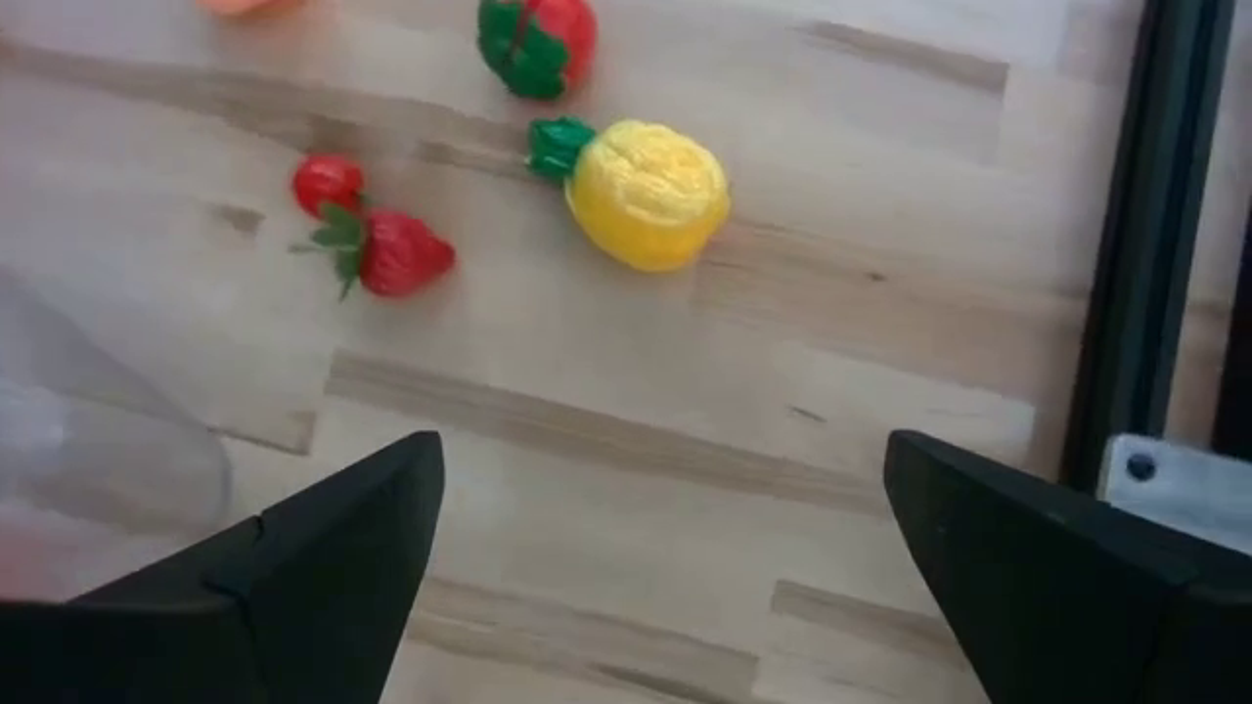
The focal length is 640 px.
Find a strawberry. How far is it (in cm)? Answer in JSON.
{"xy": [398, 255], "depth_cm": 22.3}
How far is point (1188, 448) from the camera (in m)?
0.223
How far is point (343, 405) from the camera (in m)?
0.245
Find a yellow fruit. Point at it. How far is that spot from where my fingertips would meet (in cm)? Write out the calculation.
Where the fingertips would meet: pixel (685, 459), depth ≈ 10.9 cm
Yellow fruit: pixel (646, 192), depth ≈ 20.7 cm
Forward = object depth - fingertip depth = 20.7 - 10.9 = 9.8 cm
Right of the fingertips ≈ -0.3 cm
Down from the fingertips ≈ -7.0 cm
Total distance = √(forward² + right² + down²) = √(9.8² + (-0.3)² + (-7.0)²) = 12.0 cm
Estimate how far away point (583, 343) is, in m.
0.246
